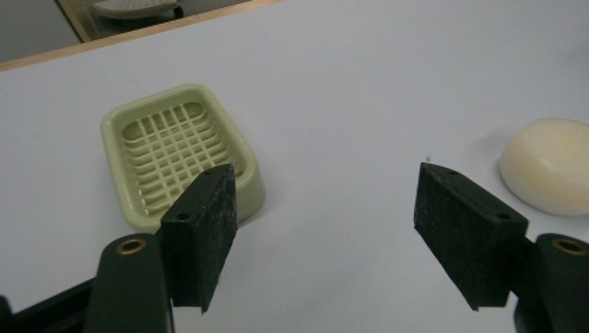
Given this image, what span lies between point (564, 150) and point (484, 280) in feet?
0.58

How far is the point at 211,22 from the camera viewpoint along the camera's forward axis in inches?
15.01

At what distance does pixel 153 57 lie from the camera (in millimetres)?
333

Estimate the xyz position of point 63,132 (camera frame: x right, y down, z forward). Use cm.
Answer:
(-20.1, -3.0, 25.9)

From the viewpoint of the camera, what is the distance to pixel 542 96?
10.92 inches

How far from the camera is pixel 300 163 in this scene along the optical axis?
23.2 cm

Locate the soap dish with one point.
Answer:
[156,131]

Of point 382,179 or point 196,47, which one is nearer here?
point 382,179

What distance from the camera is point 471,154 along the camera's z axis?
234mm

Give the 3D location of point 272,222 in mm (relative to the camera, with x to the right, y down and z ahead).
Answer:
(-14, 37, 201)

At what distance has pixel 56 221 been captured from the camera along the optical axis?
0.668 feet

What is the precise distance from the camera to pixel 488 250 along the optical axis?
0.229 feet

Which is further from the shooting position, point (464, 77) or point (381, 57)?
point (381, 57)

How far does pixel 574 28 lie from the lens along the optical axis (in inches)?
13.90

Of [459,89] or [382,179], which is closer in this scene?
[382,179]

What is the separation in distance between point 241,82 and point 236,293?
0.663 ft

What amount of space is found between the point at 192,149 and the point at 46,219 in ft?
0.36

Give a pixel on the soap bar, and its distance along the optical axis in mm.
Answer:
(548,165), 187 mm

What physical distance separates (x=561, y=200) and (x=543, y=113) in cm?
11.7
